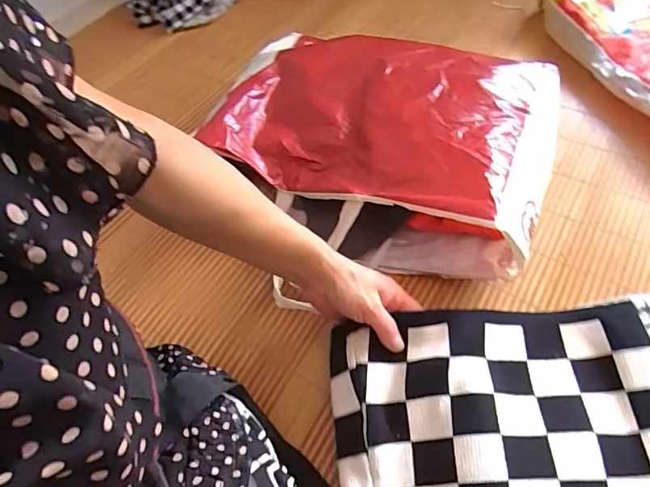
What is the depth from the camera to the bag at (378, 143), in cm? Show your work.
Edges: (197, 129), (547, 188)
True size across the line of sight ≈ 44.3 cm
Apparent size = √((547 − 197)² + (188 − 129)²) = 355 px
Focal length ≈ 470 px
Distance = focal length × true size / apparent size = 470 × 44.3 / 355 = 58.7 cm
